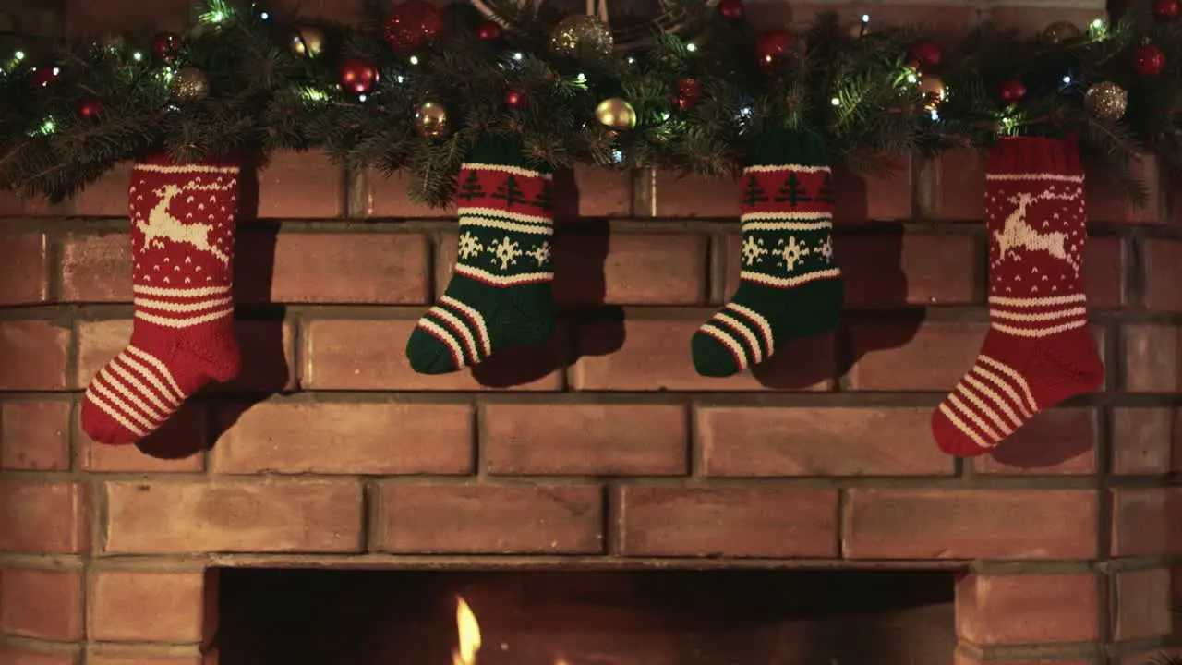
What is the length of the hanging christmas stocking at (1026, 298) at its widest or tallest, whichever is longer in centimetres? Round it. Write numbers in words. twenty-nine centimetres
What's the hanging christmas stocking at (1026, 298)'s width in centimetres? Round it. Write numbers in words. nine centimetres
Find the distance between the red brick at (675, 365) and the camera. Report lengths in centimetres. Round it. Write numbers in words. one hundred thirty-two centimetres
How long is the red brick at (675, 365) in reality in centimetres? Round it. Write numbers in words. twenty-four centimetres
